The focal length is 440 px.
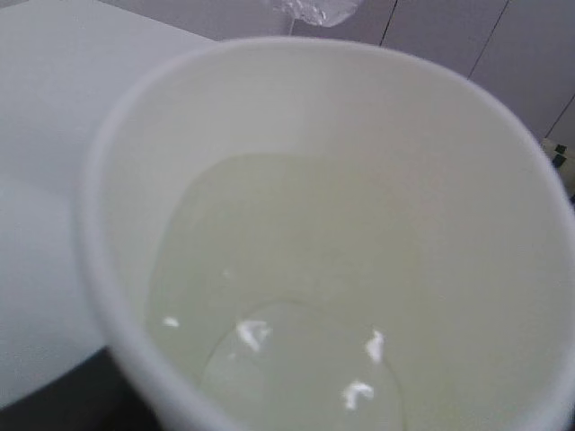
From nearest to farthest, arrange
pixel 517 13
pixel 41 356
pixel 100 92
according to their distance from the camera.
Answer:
pixel 41 356 → pixel 100 92 → pixel 517 13

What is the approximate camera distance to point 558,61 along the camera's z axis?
1716mm

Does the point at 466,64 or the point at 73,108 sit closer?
the point at 73,108

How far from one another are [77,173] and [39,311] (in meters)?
0.11

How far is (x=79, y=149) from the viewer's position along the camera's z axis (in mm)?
319

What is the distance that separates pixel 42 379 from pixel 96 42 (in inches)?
14.48

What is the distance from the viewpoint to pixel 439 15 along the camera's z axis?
1.67 meters

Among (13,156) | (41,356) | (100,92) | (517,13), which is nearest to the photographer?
(41,356)

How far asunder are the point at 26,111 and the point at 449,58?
172.6cm

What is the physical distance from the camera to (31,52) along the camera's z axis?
406 mm

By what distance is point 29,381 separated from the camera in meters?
0.19

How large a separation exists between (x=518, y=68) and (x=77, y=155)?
184.8 cm

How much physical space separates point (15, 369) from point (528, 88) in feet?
6.60

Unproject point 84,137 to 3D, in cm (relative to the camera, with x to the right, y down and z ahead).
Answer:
(-15.1, -4.7, 33.1)

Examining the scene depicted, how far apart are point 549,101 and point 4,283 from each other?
81.06 inches

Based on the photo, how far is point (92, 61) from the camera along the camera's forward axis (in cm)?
42.5

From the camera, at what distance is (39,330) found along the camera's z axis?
8.16 inches

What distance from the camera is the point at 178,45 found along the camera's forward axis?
50.6 centimetres

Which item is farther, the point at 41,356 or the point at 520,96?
the point at 520,96

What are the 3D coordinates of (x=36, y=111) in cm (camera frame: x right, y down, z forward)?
(-19.1, -6.8, 33.9)

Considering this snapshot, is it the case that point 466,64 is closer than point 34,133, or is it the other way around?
point 34,133

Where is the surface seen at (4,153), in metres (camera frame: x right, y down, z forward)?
(-0.187, -0.032, 0.295)

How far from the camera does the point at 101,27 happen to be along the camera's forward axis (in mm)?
487
